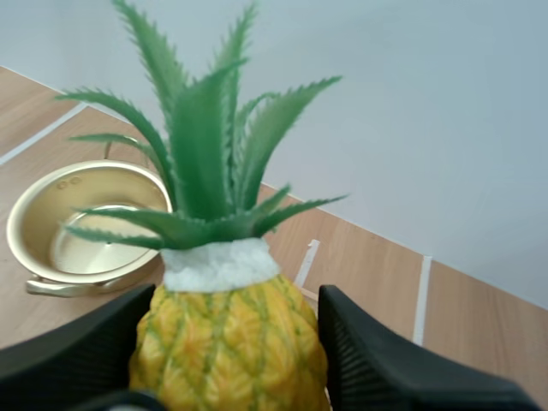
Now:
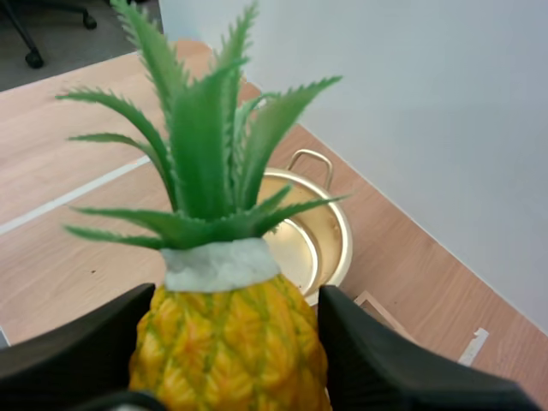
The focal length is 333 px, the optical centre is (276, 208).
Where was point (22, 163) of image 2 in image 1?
out of view
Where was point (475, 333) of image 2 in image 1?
[309, 244]
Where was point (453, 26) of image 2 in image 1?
[191, 0]
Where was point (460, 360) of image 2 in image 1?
[300, 269]
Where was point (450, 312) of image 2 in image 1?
[287, 235]
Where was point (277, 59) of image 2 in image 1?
[75, 62]
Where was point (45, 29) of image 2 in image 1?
out of view
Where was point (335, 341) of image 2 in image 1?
on the gripper
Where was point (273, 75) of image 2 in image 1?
[79, 79]
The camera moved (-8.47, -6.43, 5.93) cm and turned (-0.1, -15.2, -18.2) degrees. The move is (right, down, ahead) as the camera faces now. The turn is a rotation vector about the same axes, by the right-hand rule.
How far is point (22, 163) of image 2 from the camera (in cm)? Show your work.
Same point in image 1: out of view, so can't triangulate
Estimated depth ≈ 41.1 cm
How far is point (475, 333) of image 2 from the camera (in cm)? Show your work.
Same point in image 1: (309, 244)
Lens distortion: small
Without the rotation = (309, 244) rotated by (0.1, 15.2, 18.2) degrees = (387, 269)
Parallax in x = 387 − 475 = -88 px
Pixels from centre = 387 − 276 = 111 px
Depth = (focal length × move right − pixels from centre × move ahead) ÷ parallax = (333 × (-8.47) − 111 × 5.93) ÷ (-88) = (-2820.51 − 658.23) ÷ (-88) = -3478.74 ÷ (-88) = 39.5 cm
